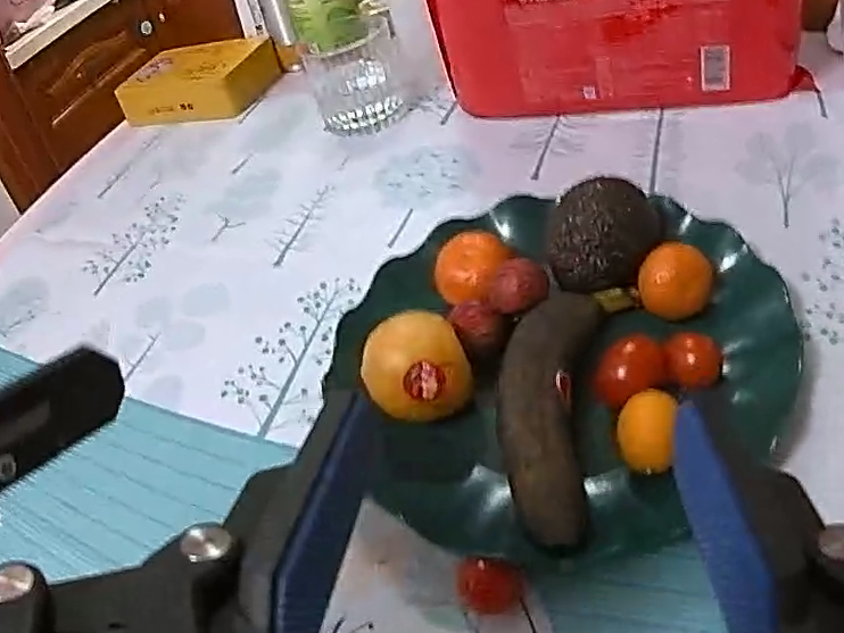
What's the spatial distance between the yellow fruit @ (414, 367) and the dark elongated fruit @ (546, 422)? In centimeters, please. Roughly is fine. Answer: ~7 cm
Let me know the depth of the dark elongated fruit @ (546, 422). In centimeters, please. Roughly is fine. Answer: ~29 cm
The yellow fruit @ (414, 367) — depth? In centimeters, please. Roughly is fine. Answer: ~32 cm
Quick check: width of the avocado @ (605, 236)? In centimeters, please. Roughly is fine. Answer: ~6 cm
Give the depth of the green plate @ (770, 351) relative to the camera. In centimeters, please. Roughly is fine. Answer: ~32 cm
